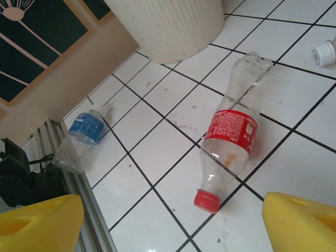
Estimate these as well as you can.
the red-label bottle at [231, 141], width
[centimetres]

Looks like 5.8 cm.

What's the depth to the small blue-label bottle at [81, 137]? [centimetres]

That's 43.4 cm.

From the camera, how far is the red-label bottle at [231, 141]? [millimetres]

Roughly 250 mm from the viewpoint.

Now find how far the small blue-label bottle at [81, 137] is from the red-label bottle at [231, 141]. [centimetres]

roughly 31.8 cm

